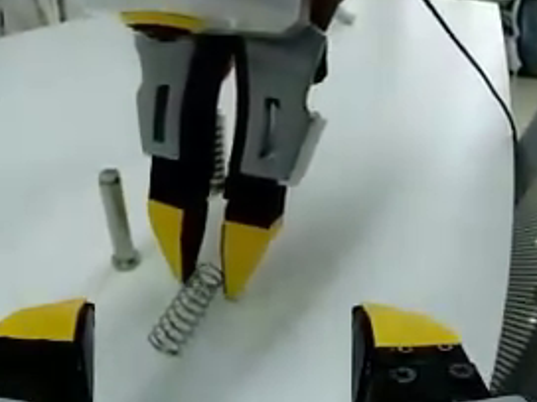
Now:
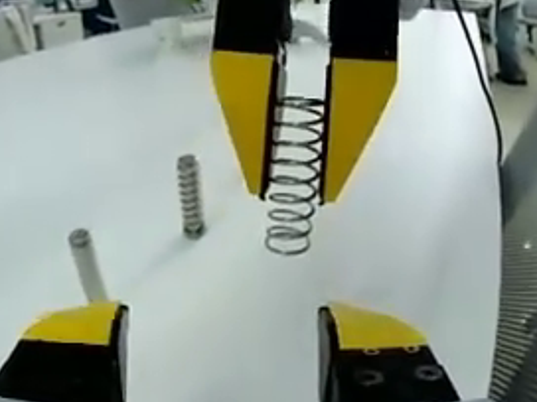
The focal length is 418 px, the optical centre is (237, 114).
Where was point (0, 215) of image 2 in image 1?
[24, 177]
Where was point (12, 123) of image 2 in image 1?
[37, 91]
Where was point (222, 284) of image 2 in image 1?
hidden
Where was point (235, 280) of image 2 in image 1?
hidden
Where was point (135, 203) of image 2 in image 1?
hidden
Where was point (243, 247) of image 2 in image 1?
hidden
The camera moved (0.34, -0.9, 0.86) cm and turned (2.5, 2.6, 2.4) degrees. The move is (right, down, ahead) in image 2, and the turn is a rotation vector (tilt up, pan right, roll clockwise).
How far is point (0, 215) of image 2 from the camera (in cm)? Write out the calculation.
Same point in image 1: (24, 177)
Lens distortion: too large to triangulate
Estimated depth ≈ 30.5 cm
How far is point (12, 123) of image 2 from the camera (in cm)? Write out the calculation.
Same point in image 1: (37, 91)
Lens distortion: too large to triangulate
Estimated depth ≈ 53.8 cm
